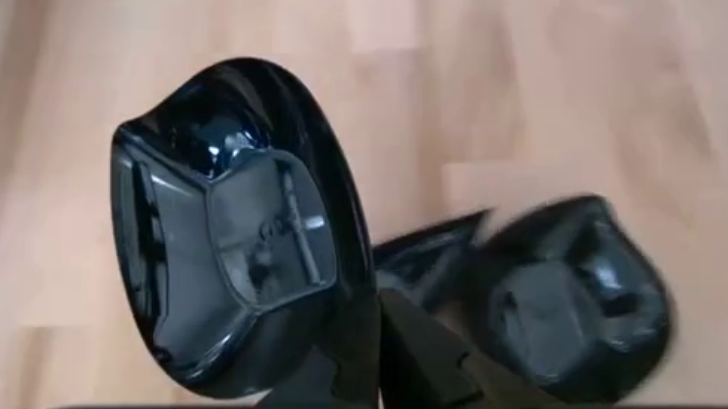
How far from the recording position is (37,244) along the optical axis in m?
0.25

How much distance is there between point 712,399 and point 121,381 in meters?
0.27

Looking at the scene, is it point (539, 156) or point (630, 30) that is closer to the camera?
point (539, 156)

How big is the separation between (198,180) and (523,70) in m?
0.22

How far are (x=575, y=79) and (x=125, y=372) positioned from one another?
0.29 m

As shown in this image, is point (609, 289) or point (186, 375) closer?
point (186, 375)

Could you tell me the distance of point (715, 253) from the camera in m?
0.24

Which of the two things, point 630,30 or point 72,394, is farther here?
point 630,30

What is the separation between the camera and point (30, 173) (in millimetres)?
271

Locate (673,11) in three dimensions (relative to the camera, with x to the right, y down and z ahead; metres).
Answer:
(0.182, -0.114, 0.300)

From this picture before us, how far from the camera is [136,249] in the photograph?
0.474 feet

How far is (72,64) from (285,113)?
9.75 inches

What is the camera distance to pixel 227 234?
13.5cm

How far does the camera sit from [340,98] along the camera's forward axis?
0.28 metres

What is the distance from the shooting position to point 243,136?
133 mm

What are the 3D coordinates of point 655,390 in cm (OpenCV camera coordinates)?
(13.0, 8.3, 21.7)

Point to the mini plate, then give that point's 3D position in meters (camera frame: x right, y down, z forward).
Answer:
[234,226], at (-0.037, 0.006, 0.134)

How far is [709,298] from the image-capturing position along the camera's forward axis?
23.3 cm
